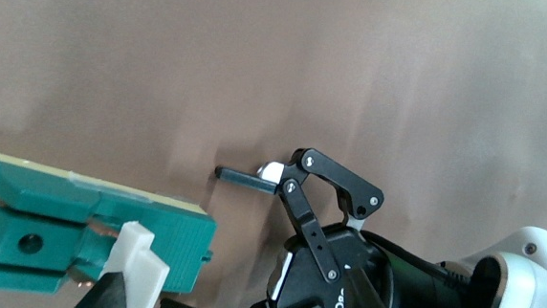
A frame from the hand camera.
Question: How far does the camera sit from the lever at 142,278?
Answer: 5.7in or so.

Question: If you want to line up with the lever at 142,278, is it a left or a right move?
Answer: Left for the lever at 142,278.

